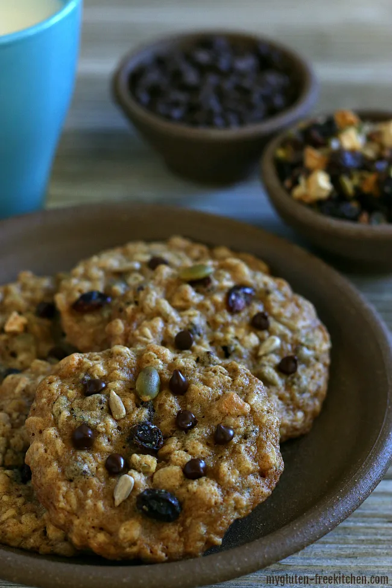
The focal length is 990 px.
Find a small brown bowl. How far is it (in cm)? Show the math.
Position in the image: (210, 143)
Edge pixels: (125, 114), (303, 116)
Span in the image = √((303 - 125)² + (116 - 114)²) = 178 px
True span ≈ 7.5 cm
Depth = focal length × true span / span in the image = 990 × 7.5 / 178 = 41.7 cm
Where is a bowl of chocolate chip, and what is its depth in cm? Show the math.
Position in the image: (213, 100)
Edge pixels: (119, 104), (316, 94)
Span in the image = √((316 - 119)² + (104 - 94)²) = 197 px
True span ≈ 8.5 cm
Depth = focal length × true span / span in the image = 990 × 8.5 / 197 = 42.7 cm
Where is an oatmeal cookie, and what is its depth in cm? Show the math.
Position in the image: (151, 450)
Edge pixels: (28, 452), (279, 452)
Span in the image = 279 - 28 = 251 px
True span ≈ 7.3 cm
Depth = focal length × true span / span in the image = 990 × 7.3 / 251 = 28.8 cm
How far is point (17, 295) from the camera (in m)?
0.348
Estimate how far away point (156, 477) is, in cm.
28.3
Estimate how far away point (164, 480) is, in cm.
28.2
